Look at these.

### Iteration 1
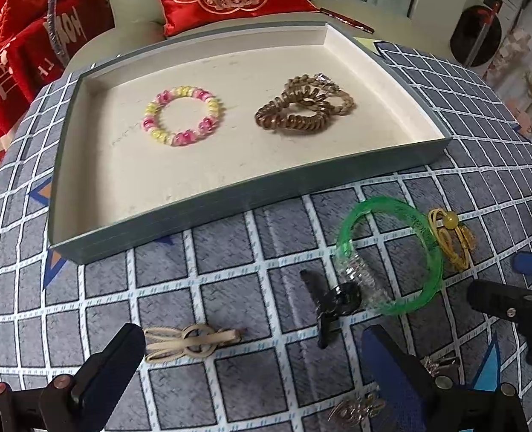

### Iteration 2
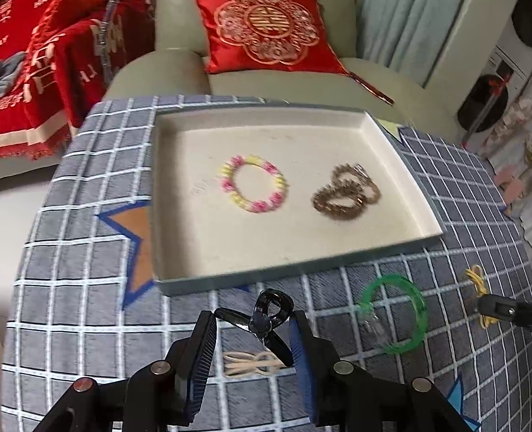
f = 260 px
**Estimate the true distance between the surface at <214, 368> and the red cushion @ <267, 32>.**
800 mm

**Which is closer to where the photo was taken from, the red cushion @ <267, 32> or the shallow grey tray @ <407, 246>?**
the shallow grey tray

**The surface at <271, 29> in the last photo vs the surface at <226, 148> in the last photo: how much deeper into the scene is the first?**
337 mm

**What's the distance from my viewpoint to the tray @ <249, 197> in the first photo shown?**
150 mm

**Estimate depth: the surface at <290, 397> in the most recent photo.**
163 mm

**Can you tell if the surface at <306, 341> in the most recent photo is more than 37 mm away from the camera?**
yes

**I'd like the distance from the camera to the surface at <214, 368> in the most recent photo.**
169 mm

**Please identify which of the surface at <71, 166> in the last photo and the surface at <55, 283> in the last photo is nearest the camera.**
the surface at <55, 283> in the last photo

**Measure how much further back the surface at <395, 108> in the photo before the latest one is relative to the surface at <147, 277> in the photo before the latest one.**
75 mm

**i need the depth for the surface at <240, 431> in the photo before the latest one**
104 mm

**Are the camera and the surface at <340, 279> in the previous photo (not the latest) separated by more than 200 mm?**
no

